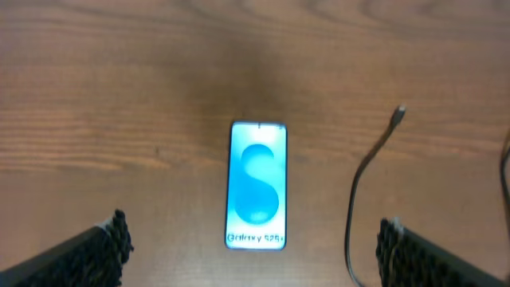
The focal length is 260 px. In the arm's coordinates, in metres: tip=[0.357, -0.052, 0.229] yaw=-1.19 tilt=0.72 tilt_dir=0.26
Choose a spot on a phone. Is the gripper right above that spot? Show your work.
Phone: at (256, 228)
Spot straight below the gripper: (237, 218)
Error right in the picture ≈ 0.023 m
Error up in the picture ≈ -0.012 m
Picture right, in the arm's axes = (cos(yaw), sin(yaw)) = (cos(-1.19), sin(-1.19)) = (0.372, -0.928)
Picture up, in the arm's axes = (-sin(yaw), cos(yaw)) = (0.928, 0.372)
Move = error right × picture right + error up × picture up = 0.023 × (0.372, -0.928) + (-0.012) × (0.928, 0.372) = (-0.003, -0.026) m
New position = tip + move = (0.357, -0.052) + (-0.003, -0.026) = (0.354, -0.078) m
Length of the move = √((-0.003)² + (-0.026)²) = 0.026 m
Lined up (within 0.02 m)? 0.026 ≥ 0.02, so no
